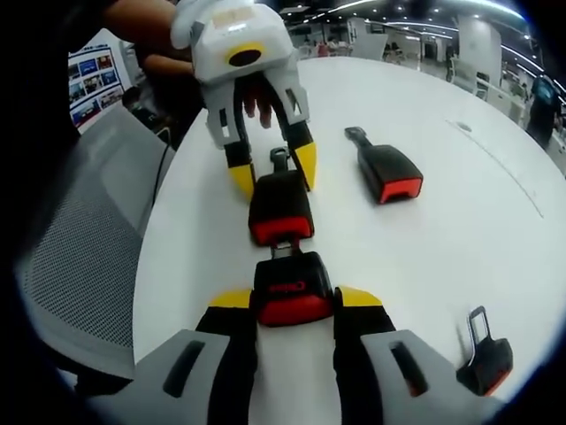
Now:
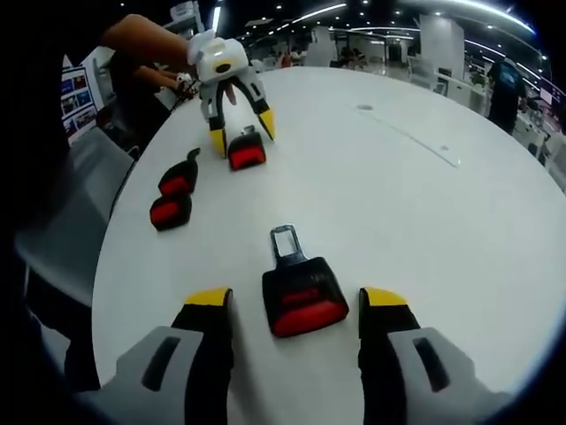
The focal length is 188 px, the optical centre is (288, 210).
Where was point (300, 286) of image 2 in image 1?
moved
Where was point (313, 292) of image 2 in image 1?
moved
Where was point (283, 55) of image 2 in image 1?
[319, 44]
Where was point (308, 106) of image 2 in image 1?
[408, 110]
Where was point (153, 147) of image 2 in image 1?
[195, 132]
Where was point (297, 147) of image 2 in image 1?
[443, 181]
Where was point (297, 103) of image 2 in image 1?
[390, 102]
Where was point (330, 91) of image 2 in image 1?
[412, 92]
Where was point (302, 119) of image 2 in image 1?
[417, 131]
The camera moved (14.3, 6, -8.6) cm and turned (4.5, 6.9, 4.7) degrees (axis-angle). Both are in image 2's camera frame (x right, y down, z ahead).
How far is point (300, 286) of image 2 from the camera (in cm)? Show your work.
Match in image 1: it moved, so can't triangulate
Depth by eye ≈ 10.3 cm
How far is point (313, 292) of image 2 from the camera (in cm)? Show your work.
Match in image 1: it moved, so can't triangulate
Depth by eye ≈ 10.3 cm
